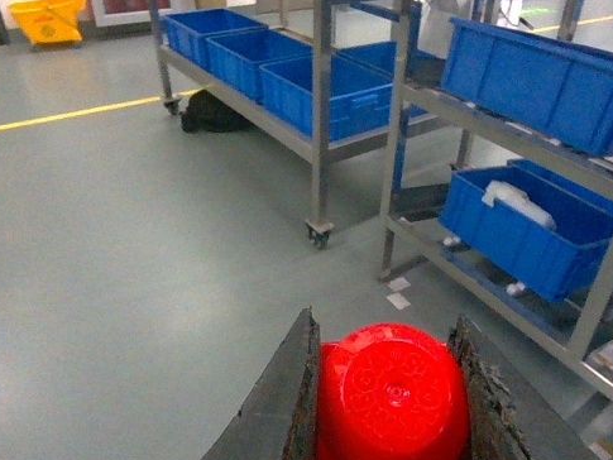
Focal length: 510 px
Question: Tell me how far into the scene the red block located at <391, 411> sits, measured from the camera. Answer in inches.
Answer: 3.2 in

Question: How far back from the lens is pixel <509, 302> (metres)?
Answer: 1.224 m

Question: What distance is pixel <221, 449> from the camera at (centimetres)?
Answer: 6.8 cm

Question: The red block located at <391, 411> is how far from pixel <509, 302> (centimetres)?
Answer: 125.1 cm

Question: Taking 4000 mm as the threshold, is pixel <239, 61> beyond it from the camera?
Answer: Nope

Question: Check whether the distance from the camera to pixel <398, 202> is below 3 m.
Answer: Yep

